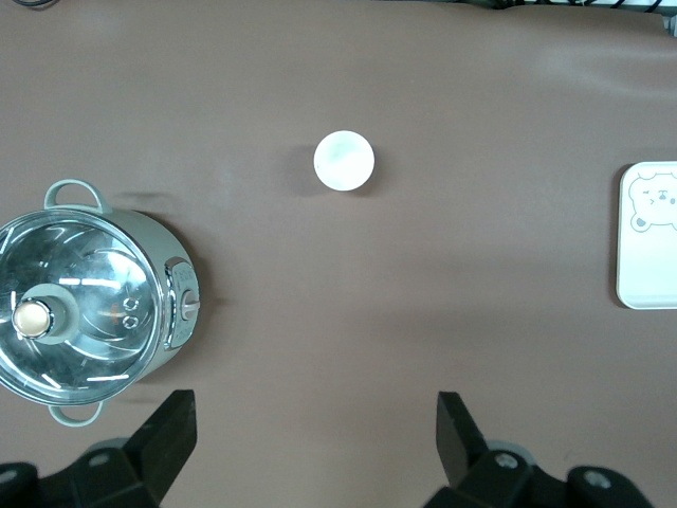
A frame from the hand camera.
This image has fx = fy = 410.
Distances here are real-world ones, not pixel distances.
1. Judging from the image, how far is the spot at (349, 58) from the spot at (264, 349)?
45.4 cm
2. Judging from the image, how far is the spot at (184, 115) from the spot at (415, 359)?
50.5 cm
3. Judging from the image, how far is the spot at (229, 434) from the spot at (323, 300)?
26.0 cm
